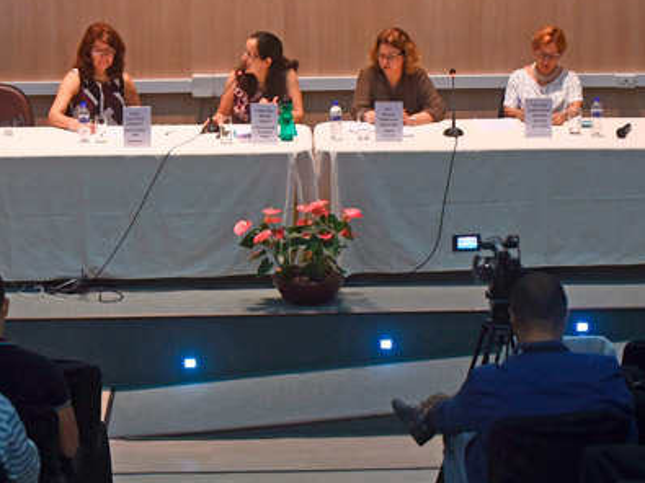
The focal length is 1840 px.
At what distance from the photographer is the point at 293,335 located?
294 inches

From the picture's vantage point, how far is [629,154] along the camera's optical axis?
8077 mm

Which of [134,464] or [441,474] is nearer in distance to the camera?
[441,474]

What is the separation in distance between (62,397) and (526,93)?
16.3ft

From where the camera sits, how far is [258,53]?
8844 mm

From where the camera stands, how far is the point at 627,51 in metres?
10.0

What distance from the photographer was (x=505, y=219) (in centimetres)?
815

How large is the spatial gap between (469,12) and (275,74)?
1514 millimetres

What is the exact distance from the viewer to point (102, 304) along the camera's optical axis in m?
7.77

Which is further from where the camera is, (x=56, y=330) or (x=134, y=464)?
(x=56, y=330)

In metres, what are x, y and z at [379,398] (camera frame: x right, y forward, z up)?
(0.22, 7.04, -0.60)

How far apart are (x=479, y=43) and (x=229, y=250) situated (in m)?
2.48

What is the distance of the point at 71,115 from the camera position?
953 centimetres

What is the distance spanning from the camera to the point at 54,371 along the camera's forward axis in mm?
4649

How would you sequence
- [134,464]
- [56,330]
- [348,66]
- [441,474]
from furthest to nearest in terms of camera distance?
1. [348,66]
2. [56,330]
3. [134,464]
4. [441,474]

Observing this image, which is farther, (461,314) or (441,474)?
(461,314)

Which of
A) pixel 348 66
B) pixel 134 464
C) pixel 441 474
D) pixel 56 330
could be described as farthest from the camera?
pixel 348 66

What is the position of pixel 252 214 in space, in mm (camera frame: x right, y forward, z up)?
(-310, 8118, 118)

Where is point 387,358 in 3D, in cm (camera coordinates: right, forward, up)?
(26, 749, -47)

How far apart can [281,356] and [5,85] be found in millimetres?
2549

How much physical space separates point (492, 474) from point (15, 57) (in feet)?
20.4

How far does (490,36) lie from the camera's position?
32.8 ft

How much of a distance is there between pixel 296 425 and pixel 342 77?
11.4 feet
